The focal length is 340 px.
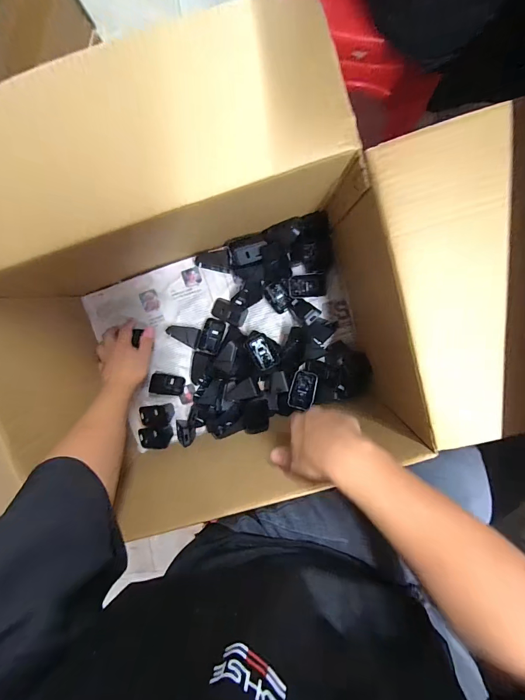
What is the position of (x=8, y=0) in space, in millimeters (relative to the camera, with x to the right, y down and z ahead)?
(-279, -384, 375)

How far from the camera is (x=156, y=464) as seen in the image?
0.648 m

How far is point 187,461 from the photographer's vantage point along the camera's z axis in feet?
2.086

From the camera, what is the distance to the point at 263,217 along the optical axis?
56.7cm

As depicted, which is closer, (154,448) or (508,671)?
(508,671)

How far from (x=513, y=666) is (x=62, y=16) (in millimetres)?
807

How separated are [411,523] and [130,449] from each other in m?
0.571

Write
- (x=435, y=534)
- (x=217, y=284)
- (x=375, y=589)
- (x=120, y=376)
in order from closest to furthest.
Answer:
(x=435, y=534) < (x=375, y=589) < (x=120, y=376) < (x=217, y=284)

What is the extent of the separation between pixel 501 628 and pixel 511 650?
0.47 inches

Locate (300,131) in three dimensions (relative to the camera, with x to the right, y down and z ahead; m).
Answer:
(0.041, -0.233, 0.364)

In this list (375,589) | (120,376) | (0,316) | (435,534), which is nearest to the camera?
(435,534)

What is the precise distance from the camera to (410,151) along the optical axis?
35.5cm

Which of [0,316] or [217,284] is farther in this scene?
[217,284]

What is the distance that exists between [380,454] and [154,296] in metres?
0.517

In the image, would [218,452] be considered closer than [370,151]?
No

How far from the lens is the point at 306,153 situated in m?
0.375

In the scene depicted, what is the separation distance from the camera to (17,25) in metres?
0.398

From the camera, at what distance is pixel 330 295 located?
653 millimetres

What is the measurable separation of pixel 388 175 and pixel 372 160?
0.023 meters

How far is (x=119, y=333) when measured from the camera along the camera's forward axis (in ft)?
2.099

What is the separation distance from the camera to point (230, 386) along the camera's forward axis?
2.252 ft

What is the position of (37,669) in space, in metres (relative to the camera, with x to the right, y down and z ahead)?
(-0.116, 0.165, 0.176)

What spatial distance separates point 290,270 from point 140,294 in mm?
298
